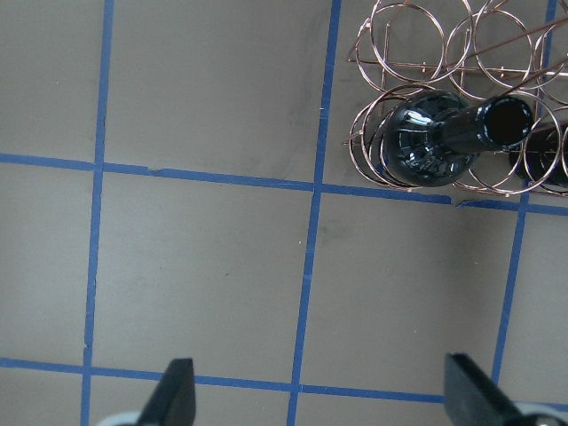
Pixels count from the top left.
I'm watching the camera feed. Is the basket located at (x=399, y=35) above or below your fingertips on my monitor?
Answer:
above
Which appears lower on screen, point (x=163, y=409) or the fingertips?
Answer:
point (x=163, y=409)
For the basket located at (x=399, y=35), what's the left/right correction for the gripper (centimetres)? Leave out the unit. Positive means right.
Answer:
11.1
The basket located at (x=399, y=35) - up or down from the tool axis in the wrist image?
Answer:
up
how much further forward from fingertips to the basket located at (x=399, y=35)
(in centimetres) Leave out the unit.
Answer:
30.7
